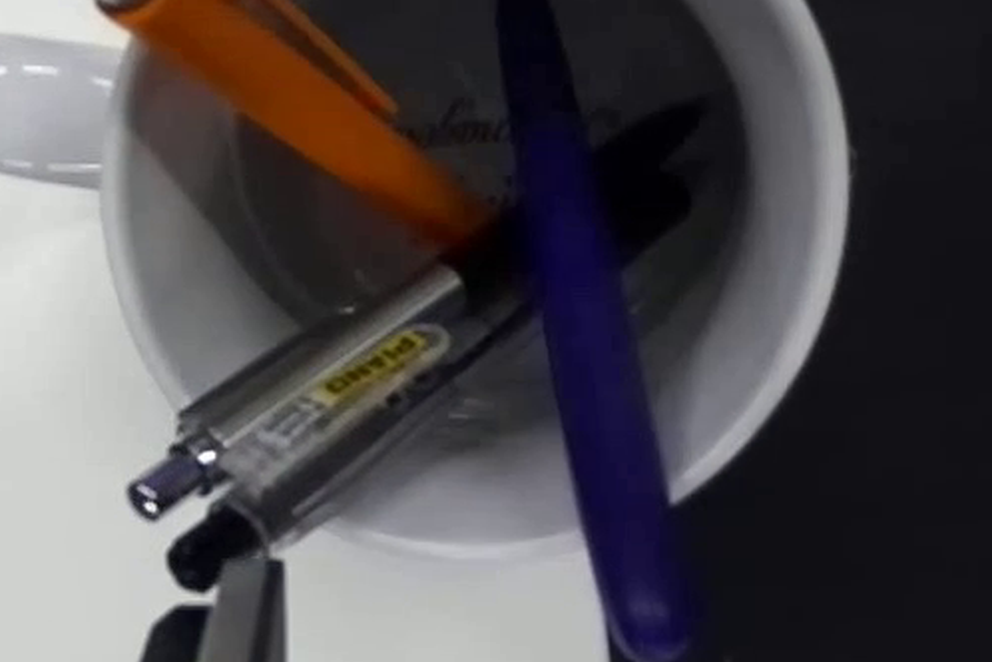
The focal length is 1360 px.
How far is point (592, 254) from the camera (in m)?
0.178
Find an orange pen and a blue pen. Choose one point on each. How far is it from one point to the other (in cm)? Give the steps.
Orange pen: at (196, 4), depth ≈ 14.9 cm
Blue pen: at (604, 403), depth ≈ 16.2 cm
Offset across the image ≈ 6.4 cm
Depth offset = 16.2 − 14.9 = 1.3 cm
Straight-line distance = √(offset across the image² + depth offset²) = √(6.4² + 1.3²) = 6.5 cm
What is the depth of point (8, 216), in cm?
26.9
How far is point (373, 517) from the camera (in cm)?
17.2
